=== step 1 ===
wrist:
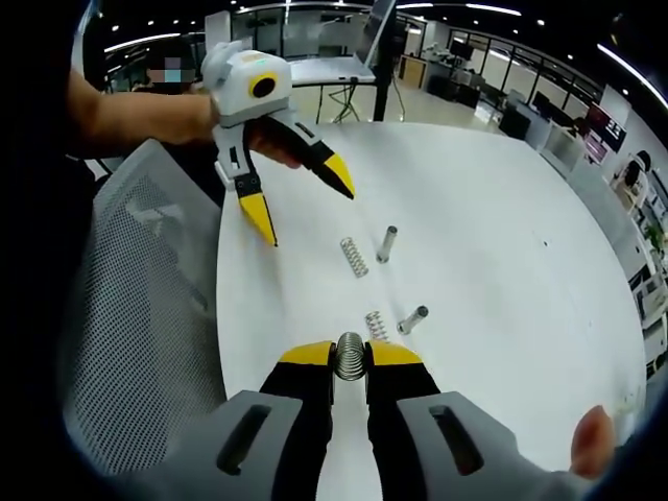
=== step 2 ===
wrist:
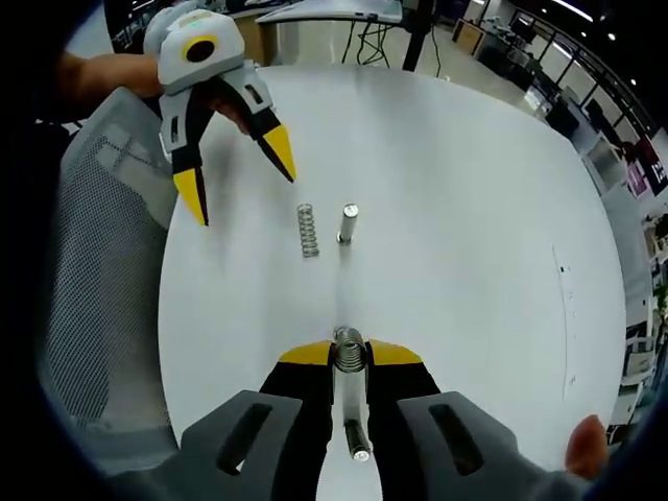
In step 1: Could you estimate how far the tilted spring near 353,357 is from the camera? 10.6 cm.
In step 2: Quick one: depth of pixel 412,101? 32.8 cm.
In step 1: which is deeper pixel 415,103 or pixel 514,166 Pixel 415,103.
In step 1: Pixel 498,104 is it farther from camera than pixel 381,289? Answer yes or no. Yes.
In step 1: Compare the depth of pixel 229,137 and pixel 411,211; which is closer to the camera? Pixel 229,137.
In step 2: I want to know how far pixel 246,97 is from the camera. 14.5 cm.
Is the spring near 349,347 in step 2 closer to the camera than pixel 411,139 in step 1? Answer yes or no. Yes.
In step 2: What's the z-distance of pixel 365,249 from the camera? 21.9 cm.
